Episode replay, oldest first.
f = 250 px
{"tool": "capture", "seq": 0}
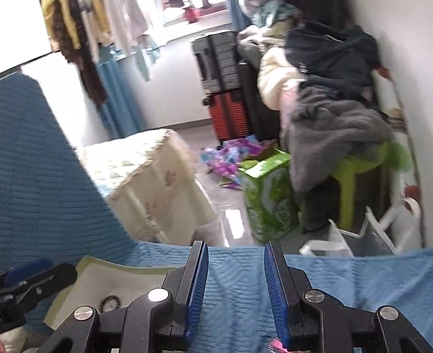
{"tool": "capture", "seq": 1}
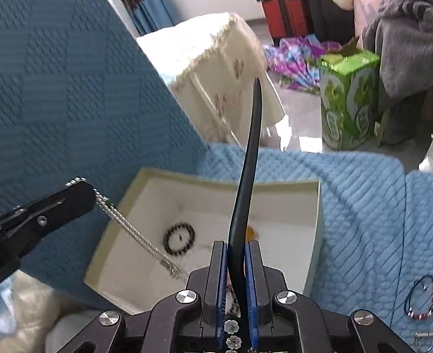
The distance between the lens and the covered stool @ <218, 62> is 568mm.
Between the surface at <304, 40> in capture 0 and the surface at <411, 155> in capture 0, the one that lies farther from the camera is the surface at <304, 40> in capture 0.
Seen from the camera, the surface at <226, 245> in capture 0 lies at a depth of 1098mm.
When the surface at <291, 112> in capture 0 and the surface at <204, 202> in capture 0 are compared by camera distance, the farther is the surface at <204, 202> in capture 0.
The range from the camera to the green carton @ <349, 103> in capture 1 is 660mm.
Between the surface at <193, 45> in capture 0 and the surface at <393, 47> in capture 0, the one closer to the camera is the surface at <393, 47> in capture 0.
